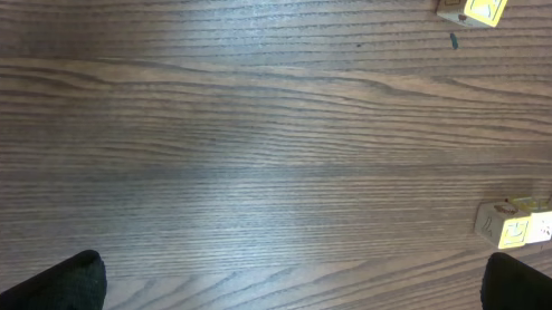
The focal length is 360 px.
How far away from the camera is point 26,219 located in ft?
0.80

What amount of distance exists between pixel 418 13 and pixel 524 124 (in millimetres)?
150

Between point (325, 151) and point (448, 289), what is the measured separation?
21.0cm

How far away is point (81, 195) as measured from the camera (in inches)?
9.70

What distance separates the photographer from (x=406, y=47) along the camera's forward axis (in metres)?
0.26

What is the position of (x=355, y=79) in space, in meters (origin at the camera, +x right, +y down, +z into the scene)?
(0.058, -0.055, 0.261)

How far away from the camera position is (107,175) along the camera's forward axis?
0.25 m

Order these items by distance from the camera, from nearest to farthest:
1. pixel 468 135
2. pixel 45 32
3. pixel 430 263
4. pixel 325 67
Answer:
pixel 45 32 → pixel 325 67 → pixel 468 135 → pixel 430 263

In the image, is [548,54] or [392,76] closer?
[392,76]

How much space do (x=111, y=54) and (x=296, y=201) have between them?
6.48 inches

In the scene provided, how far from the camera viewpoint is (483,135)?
0.30 meters

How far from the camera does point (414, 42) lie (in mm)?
261

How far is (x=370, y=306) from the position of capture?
1.123 feet

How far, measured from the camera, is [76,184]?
243 mm

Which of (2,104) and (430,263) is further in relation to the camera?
(430,263)

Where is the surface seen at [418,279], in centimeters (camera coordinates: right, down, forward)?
(13.6, 11.9, 34.5)

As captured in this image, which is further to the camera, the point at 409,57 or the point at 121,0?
the point at 409,57

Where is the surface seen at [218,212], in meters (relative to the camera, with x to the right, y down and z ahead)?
(-0.043, 0.043, 0.273)

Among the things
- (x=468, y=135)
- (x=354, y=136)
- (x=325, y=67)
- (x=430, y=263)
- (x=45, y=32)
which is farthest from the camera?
(x=430, y=263)

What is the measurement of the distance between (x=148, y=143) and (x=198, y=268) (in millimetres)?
107

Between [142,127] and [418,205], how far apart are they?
0.764ft

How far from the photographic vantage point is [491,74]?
0.28m

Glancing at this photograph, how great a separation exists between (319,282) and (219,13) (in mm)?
232
